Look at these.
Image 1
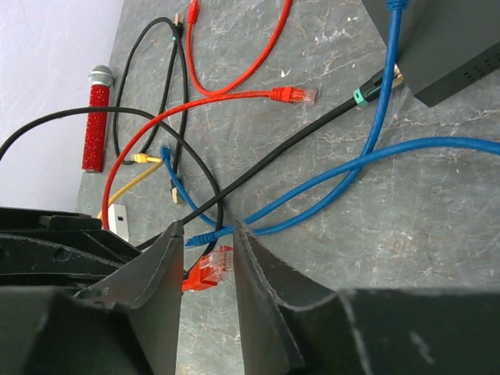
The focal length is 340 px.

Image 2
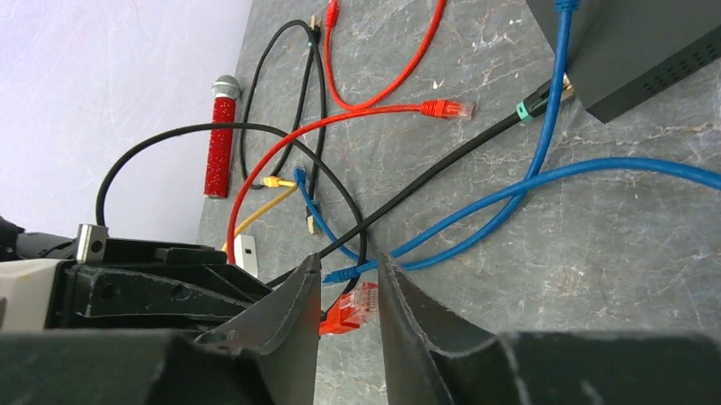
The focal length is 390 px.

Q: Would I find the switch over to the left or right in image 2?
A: right
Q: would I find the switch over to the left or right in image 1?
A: right
